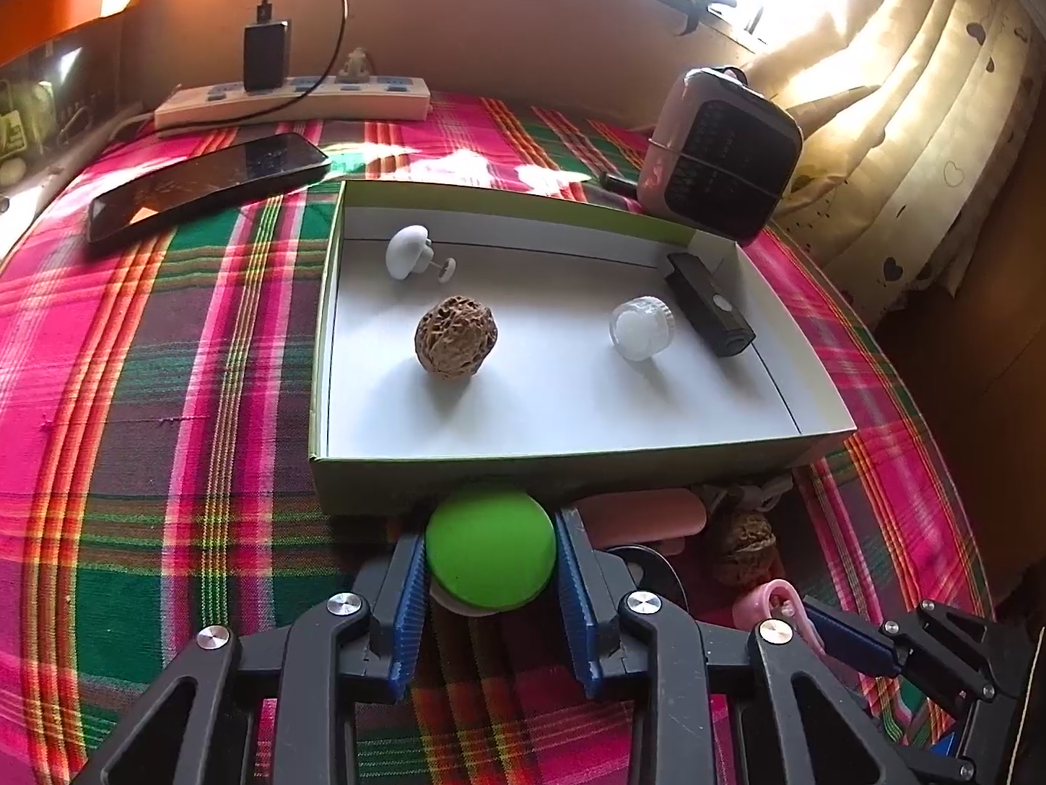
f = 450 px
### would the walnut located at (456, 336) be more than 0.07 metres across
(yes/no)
No.

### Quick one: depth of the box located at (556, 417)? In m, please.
Maybe 0.171 metres.

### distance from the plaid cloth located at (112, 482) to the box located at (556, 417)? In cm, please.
Straight line: 17.0 centimetres.

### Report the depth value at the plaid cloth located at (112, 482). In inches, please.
Around 4.4 inches.

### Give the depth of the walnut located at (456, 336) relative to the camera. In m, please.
The walnut located at (456, 336) sits about 0.149 metres away.

